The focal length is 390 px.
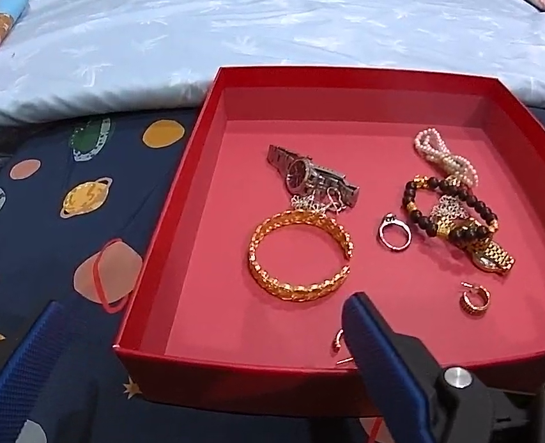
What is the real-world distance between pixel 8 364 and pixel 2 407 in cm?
1.1

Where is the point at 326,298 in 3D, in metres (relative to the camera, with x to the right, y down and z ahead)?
(0.028, 0.038, 0.195)

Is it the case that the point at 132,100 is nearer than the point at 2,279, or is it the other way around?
the point at 2,279

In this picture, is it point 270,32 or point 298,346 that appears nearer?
point 298,346

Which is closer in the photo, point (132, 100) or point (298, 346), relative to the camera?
point (298, 346)

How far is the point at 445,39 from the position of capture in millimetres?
403

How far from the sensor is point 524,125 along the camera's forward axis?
24.6 cm

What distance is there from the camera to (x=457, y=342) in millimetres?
174

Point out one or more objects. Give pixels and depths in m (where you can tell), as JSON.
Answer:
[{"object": "gold hoop earring", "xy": [471, 303]}, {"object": "light blue quilt", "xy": [265, 16], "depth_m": 0.433}, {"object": "silver watch", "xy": [313, 172], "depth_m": 0.241}, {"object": "gold watch", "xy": [496, 259], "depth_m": 0.200}, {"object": "pearl bracelet", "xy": [447, 156]}, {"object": "gold bangle", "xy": [300, 287]}]

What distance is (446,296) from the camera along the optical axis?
194mm

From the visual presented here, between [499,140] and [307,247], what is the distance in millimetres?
199

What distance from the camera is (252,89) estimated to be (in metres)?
0.299

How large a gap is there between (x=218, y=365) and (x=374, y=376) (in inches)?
1.94

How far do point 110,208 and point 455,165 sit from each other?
0.782 ft

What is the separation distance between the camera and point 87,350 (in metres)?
0.169

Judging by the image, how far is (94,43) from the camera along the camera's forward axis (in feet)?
1.243

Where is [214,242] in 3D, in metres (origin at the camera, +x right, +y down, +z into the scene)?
(-0.033, 0.012, 0.222)

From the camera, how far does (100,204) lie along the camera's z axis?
24.9cm
